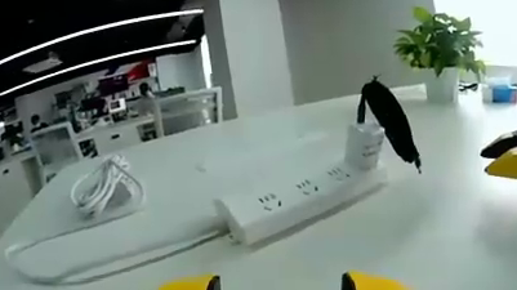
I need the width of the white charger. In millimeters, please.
I'd put it at 41 millimetres.
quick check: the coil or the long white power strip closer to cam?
The long white power strip is the nearer one.
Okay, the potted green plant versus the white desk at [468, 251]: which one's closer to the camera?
It's the white desk.
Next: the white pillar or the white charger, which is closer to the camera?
The white charger is closest.
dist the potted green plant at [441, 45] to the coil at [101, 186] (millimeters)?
That's roughly 1040 millimetres.
